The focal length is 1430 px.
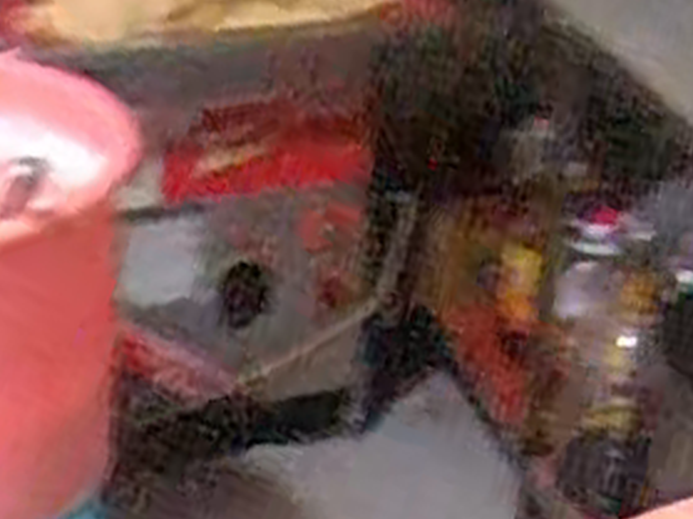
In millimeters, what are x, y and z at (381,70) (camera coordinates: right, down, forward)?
(47, -233, 1818)

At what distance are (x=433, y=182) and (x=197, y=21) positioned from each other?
14.40 inches

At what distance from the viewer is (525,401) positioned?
212.6 cm

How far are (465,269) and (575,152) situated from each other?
23.5cm

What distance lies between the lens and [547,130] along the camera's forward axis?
6.290 ft

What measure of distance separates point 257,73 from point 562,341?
0.59 m

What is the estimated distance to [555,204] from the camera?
1968 millimetres

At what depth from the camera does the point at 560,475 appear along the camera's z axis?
193.8 cm

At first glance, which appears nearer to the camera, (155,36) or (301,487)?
(155,36)

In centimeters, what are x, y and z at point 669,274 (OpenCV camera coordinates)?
(45.9, 1.9, 200.5)

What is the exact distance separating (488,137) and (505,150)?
0.05m

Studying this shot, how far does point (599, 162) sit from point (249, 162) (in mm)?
455

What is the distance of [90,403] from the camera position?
4.755 feet

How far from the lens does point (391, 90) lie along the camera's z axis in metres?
1.84

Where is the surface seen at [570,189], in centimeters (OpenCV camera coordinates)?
(30.7, -9.7, 196.3)

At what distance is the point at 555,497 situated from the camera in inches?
78.32

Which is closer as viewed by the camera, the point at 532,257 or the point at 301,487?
the point at 532,257

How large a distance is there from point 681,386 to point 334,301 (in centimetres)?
54.7

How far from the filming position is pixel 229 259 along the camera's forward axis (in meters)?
1.99

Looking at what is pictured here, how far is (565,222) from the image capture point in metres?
1.95
